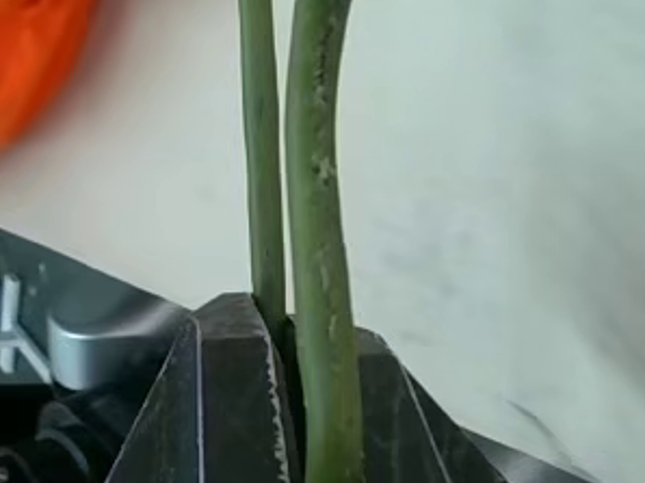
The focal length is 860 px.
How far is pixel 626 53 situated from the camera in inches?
4.95

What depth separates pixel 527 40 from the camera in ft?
0.448

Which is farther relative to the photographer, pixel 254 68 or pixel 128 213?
pixel 128 213

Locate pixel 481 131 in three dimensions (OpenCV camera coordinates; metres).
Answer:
(0.025, -0.018, 0.144)

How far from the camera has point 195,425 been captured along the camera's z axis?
0.066 metres

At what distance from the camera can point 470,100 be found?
0.145 m

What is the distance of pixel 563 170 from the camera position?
134mm

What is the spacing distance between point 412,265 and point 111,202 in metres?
0.098

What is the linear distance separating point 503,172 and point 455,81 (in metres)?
0.018

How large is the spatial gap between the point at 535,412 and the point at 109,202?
5.03 inches

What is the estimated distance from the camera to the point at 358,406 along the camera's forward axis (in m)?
0.067

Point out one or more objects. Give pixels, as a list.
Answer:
- wire [323, 83]

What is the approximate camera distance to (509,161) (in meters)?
0.141

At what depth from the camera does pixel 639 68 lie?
0.125 m

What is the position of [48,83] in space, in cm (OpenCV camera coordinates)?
(-7.4, -4.3, 22.5)

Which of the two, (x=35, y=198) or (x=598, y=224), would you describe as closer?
(x=598, y=224)

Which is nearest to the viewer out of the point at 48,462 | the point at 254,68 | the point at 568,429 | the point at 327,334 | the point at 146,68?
the point at 327,334
